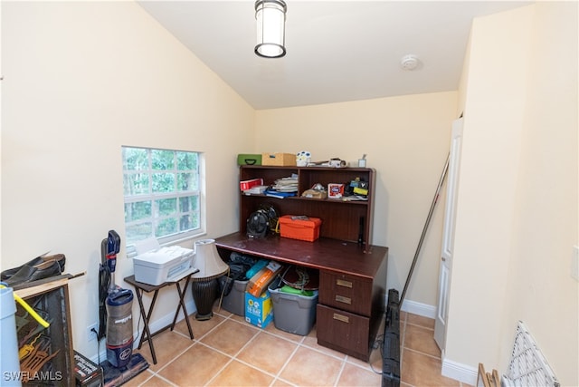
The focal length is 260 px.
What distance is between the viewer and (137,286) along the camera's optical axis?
1951 mm

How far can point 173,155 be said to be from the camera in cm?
246

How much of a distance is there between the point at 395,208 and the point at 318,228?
84 cm

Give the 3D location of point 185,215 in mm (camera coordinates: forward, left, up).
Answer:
(2650, 1048, -220)

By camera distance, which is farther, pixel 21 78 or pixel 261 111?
pixel 261 111

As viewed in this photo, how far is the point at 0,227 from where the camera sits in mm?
1408

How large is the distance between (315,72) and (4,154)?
222 cm

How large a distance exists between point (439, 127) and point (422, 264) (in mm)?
1357

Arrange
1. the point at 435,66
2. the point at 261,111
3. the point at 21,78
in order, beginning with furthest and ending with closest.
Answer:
1. the point at 261,111
2. the point at 435,66
3. the point at 21,78

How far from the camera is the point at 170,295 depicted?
2.44 m

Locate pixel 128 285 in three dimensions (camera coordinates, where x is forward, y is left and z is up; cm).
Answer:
(209, 128, -74)

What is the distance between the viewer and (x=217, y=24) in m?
1.99

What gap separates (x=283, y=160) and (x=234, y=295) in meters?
1.47

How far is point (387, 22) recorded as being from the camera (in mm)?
1756

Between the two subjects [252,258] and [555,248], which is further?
[252,258]

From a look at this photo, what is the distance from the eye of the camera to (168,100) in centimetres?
223

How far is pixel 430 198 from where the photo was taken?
8.41 ft

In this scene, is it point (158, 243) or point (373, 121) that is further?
point (373, 121)

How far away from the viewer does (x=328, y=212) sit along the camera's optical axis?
2.94m

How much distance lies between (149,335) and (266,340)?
930mm

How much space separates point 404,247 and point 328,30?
6.99 feet

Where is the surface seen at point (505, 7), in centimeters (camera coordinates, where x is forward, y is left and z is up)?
(154, -127, 109)

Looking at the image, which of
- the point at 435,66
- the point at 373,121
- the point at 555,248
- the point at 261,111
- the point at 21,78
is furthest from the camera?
the point at 261,111
